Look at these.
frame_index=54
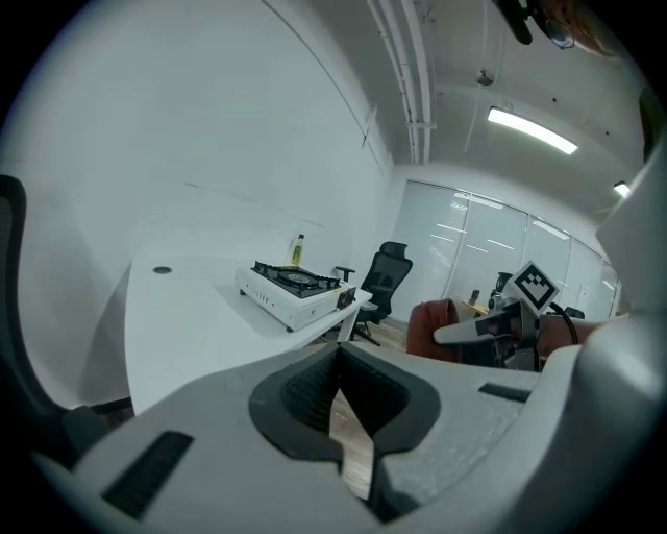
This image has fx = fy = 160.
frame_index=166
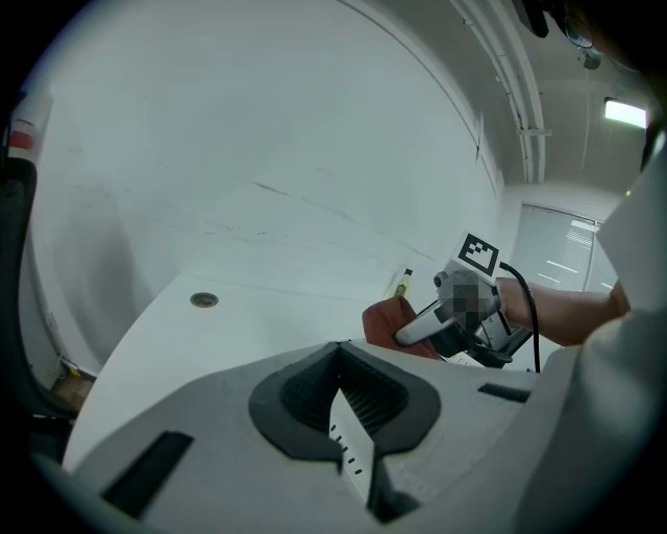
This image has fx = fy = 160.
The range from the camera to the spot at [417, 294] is 0.93 m.
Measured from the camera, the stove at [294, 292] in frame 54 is 0.37 m away.
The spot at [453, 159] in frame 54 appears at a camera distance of 2.04 m.
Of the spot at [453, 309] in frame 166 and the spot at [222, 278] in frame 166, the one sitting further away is the spot at [222, 278] in frame 166.
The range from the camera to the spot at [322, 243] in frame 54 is 1.37 m.
